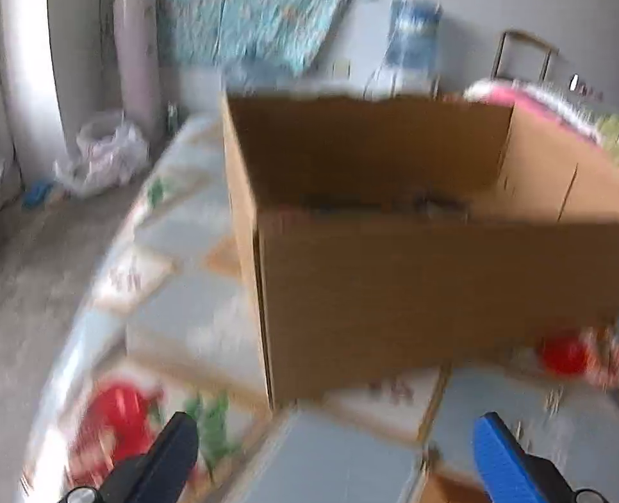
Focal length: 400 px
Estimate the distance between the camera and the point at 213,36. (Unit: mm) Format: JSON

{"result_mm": 1742}

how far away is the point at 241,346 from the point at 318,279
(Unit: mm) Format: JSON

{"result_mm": 108}

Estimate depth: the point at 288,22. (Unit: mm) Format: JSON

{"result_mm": 1754}

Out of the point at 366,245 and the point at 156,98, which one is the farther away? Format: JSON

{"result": "point at 156,98"}

